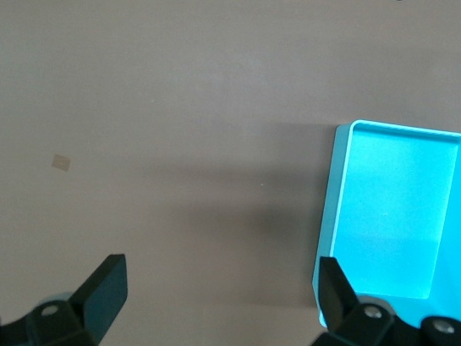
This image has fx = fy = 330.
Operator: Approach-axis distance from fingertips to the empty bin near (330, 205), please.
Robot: 36.3 cm
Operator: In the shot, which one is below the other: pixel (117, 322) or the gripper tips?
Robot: pixel (117, 322)
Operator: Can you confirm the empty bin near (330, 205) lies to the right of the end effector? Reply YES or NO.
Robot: YES
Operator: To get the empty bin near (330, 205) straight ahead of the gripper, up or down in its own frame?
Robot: down
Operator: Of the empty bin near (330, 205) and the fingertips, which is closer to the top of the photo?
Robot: the empty bin near (330, 205)
